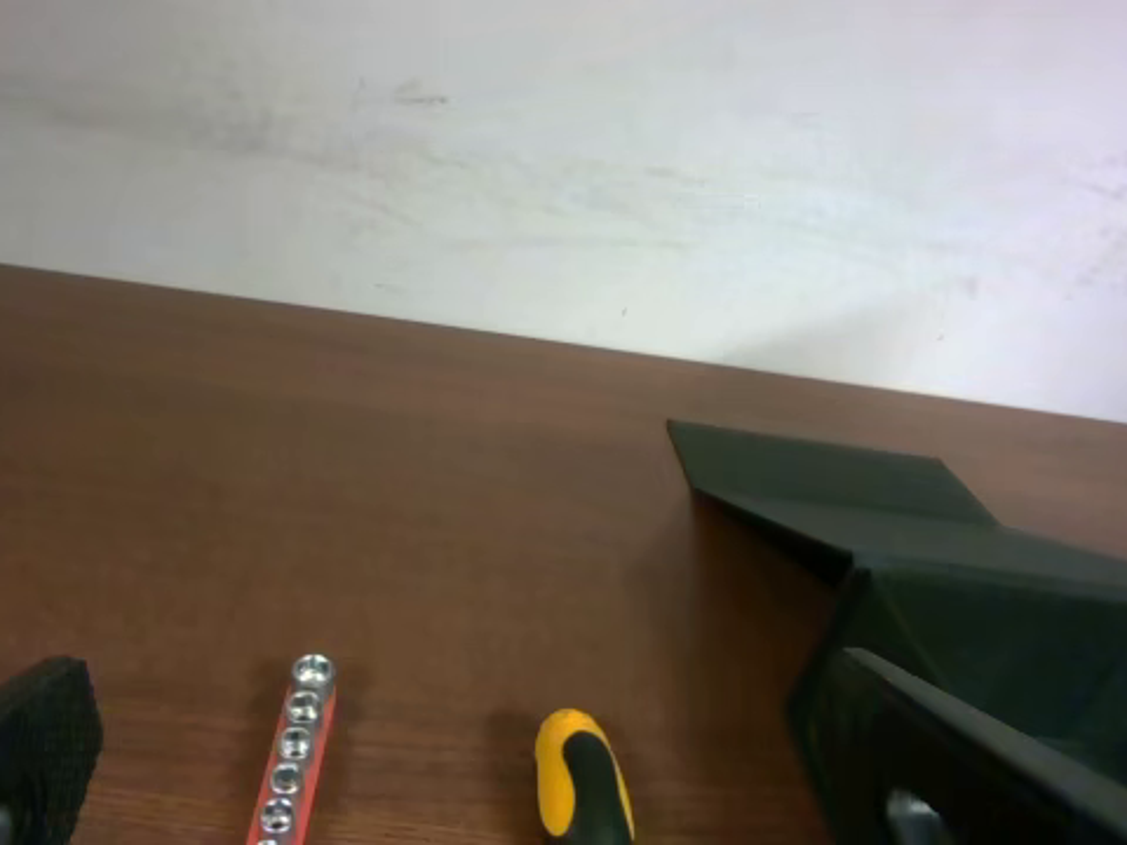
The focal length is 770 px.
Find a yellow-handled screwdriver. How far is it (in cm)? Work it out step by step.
Location: (583, 787)
Opposite edges: (539, 780), (621, 775)
Span in pixels = √((621 - 539)² + (780 - 775)²) = 82 px
Actual span ≈ 2.7 cm
Depth = focal length · actual span / span in pixels = 770 · 2.7 / 82 = 25.4 cm
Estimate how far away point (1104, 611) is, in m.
0.29
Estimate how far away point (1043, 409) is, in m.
0.67
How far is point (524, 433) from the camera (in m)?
0.50
